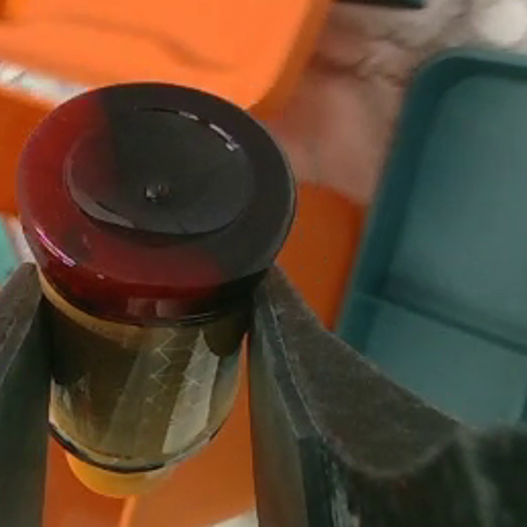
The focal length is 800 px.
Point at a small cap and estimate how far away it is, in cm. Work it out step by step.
Location: (155, 190)
Endpoints: (19, 203), (294, 203)
Apparent size = 294 - 19 = 275 px
Actual size ~ 4.3 cm
Distance from the camera = focal length * actual size / apparent size = 800 * 4.3 / 275 = 12.5 cm
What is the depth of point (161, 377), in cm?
13.2
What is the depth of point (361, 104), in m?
0.373
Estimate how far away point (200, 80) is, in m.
0.298
